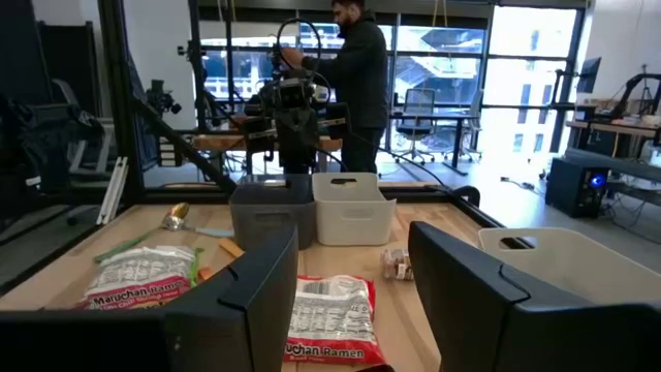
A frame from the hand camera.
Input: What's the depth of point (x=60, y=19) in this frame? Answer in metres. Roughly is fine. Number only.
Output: 3.2
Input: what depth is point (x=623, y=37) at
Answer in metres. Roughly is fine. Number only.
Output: 3.2
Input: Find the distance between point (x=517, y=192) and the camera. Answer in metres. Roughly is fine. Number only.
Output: 3.8
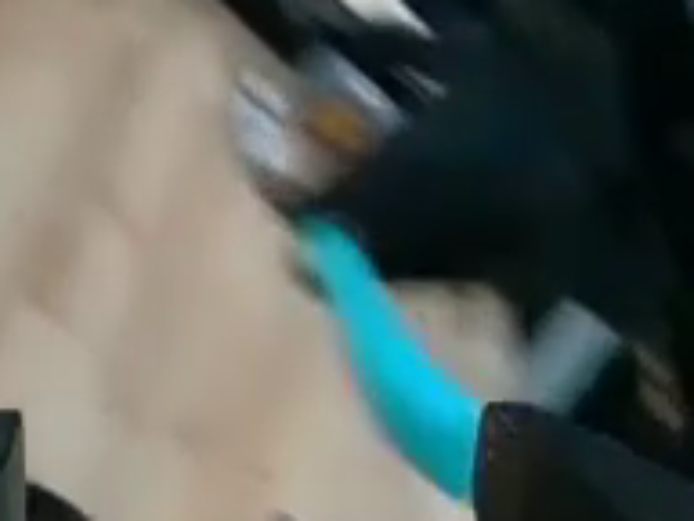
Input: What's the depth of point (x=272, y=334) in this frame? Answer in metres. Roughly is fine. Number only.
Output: 0.6
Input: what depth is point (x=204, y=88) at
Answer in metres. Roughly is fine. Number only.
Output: 0.6
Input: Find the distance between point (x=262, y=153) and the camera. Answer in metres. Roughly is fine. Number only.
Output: 0.6
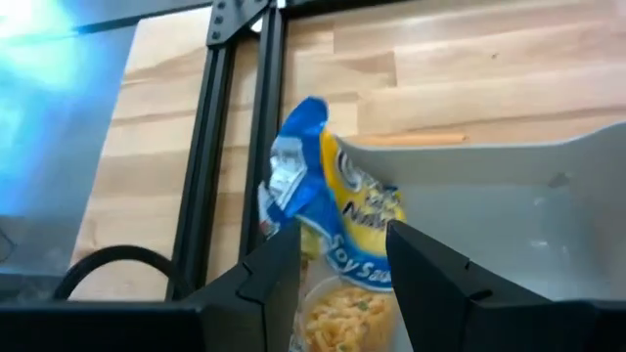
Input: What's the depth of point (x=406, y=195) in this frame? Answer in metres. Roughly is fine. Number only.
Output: 0.2
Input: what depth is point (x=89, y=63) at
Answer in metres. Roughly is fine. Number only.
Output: 1.7
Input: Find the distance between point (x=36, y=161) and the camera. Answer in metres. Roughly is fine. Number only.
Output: 1.5
